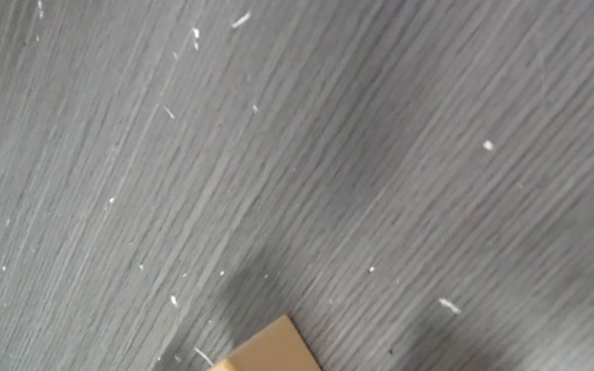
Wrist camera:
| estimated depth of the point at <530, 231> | 11.0 cm |
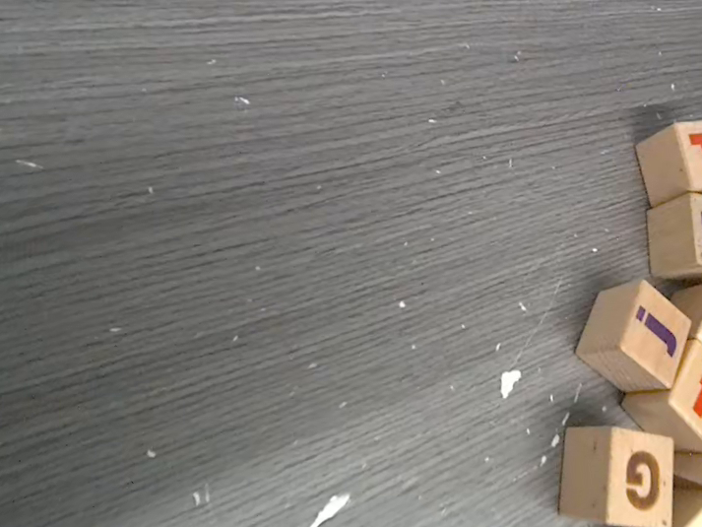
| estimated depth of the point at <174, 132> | 22.6 cm |
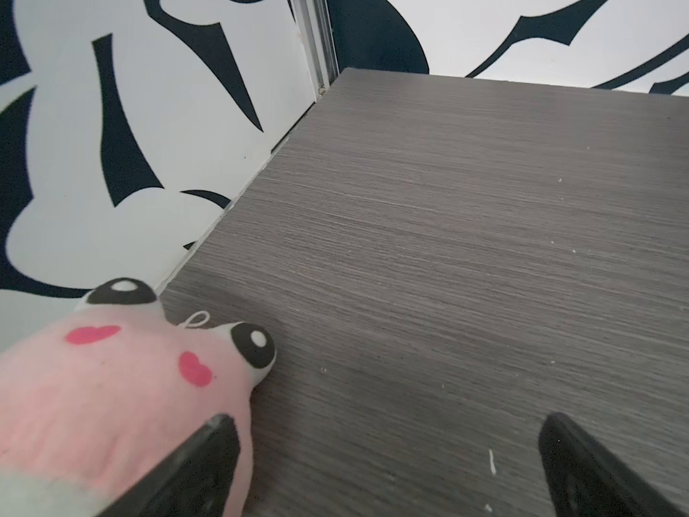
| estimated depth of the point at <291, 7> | 40.5 cm |
